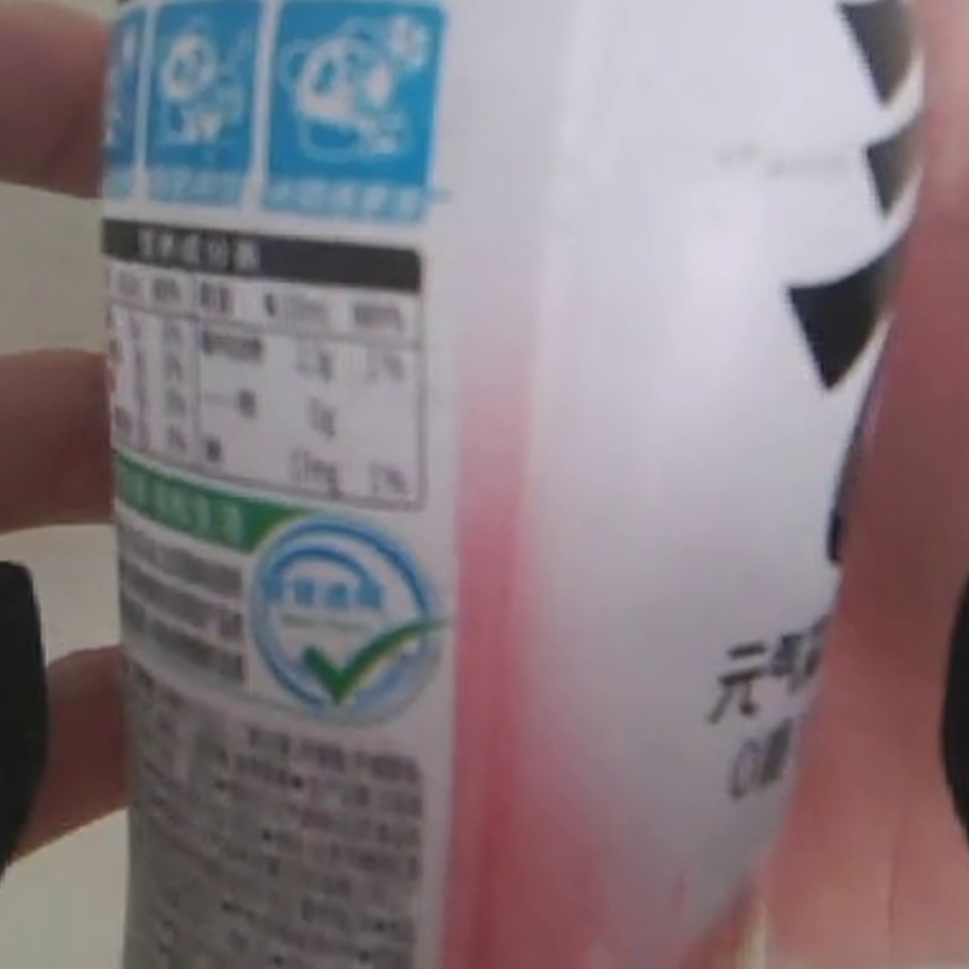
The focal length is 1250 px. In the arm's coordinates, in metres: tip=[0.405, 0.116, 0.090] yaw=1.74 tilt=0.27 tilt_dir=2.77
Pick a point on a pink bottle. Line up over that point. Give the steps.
Pink bottle: pixel (526, 383)
Spot straight below the gripper: (509, 659)
Gap right in the picture ≈ -0.007 m
Gap up in the picture ≈ 0.035 m
Picture right, in the arm's axes = (cos(yaw), sin(yaw)) = (cos(1.74), sin(1.74)) = (-0.168, 0.986)
Picture up, in the arm's axes = (-sin(yaw), cos(yaw)) = (-0.986, -0.168)
Move = gap right * picture right + gap up * picture up = -0.007 * (-0.168, 0.986) + 0.035 * (-0.986, -0.168) = (-0.033, -0.013) m
Target = tip + move = (0.405, 0.116) + (-0.033, -0.013) = (0.372, 0.103) m
Distance to move = sqrt((-0.033)^2 + (-0.013)^2) = 0.035 m
Lined up before moving (within 0.02 m)? 0.035 >= 0.02, so no
